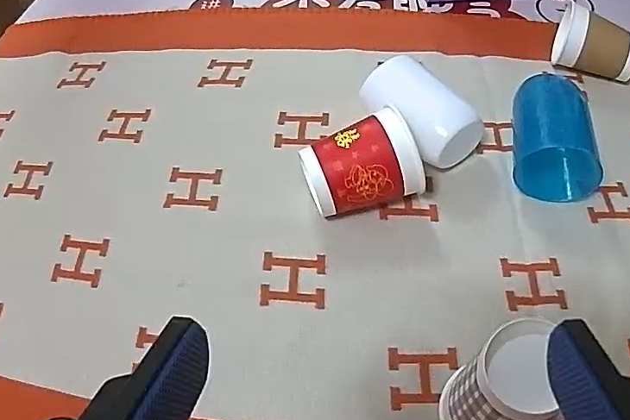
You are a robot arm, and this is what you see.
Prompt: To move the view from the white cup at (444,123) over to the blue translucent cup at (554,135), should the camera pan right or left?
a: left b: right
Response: b

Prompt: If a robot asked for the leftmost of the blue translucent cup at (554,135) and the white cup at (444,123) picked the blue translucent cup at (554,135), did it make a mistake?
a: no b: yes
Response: b

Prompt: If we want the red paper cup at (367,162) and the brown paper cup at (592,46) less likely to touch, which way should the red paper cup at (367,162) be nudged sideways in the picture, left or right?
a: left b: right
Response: a

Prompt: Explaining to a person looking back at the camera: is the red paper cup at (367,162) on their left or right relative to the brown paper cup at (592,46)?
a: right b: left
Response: a

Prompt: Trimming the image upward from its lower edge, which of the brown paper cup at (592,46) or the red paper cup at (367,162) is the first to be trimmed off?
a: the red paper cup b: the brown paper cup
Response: a

